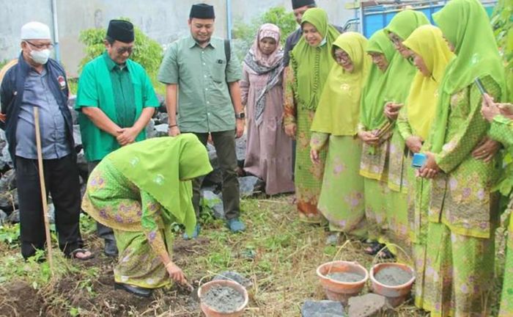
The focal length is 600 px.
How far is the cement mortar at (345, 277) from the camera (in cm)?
365.8
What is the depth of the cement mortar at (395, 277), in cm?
363.3
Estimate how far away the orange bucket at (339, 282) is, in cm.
355.7
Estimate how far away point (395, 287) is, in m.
3.576
